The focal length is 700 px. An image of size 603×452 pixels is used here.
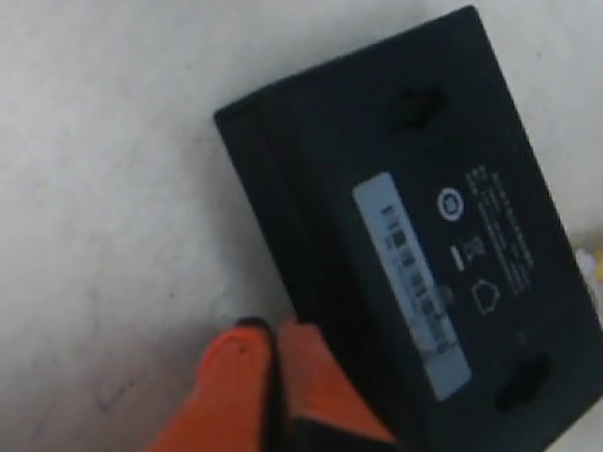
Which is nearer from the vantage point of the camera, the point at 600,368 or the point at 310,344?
the point at 310,344

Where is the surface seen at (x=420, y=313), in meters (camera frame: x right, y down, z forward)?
(0.019, 0.014, 0.114)

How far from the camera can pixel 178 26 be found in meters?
0.122

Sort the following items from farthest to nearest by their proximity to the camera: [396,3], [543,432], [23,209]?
[396,3]
[543,432]
[23,209]

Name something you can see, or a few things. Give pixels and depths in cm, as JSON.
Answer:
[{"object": "black network box", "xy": [485, 130], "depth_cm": 12.6}, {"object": "label", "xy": [410, 286], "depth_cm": 11.3}]

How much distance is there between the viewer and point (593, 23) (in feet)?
0.627

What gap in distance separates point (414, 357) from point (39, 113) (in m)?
0.070

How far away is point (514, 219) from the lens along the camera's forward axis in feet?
0.420

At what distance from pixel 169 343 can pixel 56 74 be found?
0.048m

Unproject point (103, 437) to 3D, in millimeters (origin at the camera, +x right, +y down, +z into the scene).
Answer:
(-31, 33, 110)

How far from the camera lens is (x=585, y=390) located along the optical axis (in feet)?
0.439

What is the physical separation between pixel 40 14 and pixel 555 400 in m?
0.110

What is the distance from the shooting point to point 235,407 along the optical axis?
88mm

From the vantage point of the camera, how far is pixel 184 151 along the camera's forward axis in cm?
12.1

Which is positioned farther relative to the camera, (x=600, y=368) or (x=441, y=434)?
(x=600, y=368)

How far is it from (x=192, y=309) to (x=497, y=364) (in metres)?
0.052

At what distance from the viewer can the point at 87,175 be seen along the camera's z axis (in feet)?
0.366

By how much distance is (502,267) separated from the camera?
0.125m
